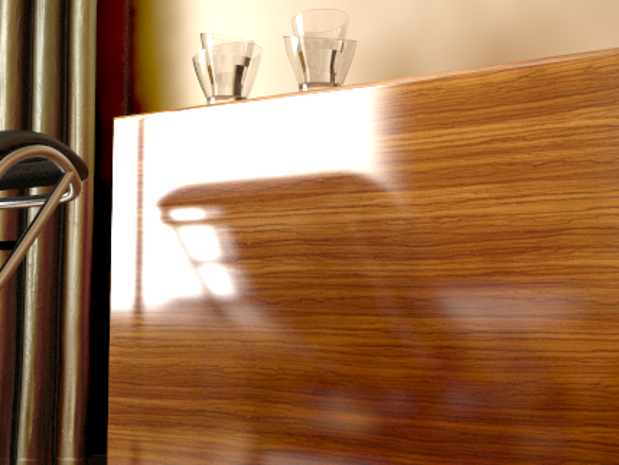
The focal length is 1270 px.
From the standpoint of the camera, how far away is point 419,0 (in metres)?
2.82

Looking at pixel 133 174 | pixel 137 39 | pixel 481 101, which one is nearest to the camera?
pixel 481 101

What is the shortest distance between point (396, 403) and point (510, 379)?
0.79ft

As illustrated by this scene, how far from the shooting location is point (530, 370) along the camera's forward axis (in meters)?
2.10

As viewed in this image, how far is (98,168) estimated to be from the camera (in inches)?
135

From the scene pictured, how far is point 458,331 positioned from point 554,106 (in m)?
0.42

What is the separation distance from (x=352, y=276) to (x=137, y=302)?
586 millimetres

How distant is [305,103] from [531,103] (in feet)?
1.64

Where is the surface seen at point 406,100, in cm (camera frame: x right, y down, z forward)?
(17, -24, 228)

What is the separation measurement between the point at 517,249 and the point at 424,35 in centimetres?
83

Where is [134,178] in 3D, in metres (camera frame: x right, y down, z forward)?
(-0.38, -0.12, 2.75)

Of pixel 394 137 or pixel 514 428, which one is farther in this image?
pixel 394 137

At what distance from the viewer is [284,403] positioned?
2443mm

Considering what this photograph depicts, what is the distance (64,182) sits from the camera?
89.3 inches

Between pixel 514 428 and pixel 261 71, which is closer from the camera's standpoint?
pixel 514 428

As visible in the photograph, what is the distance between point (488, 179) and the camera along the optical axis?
216cm

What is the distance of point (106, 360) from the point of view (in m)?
3.40

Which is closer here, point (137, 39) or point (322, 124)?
point (322, 124)

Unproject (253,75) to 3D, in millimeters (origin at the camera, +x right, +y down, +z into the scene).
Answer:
(-124, -345, 2785)

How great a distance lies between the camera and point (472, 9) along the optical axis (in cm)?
272

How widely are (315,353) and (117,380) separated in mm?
560

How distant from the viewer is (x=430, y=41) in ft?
9.16

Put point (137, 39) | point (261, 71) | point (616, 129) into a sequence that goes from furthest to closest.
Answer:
1. point (137, 39)
2. point (261, 71)
3. point (616, 129)
